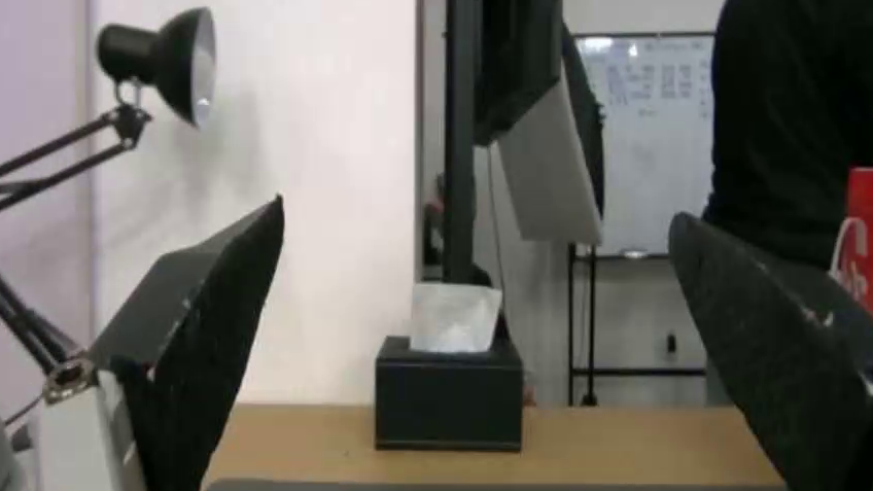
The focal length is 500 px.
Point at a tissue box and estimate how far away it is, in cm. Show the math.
Pixel: (439, 401)
Endpoints: (376, 393), (523, 396)
Span in pixels = √((523 - 376)² + (396 - 393)²) = 147 px
Physical span ≈ 20.0 cm
Depth = focal length × physical span / span in pixels = 500 × 20.0 / 147 = 68.0 cm
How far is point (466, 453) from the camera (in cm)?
67.9
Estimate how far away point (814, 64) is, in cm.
101.6
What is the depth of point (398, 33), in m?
0.836
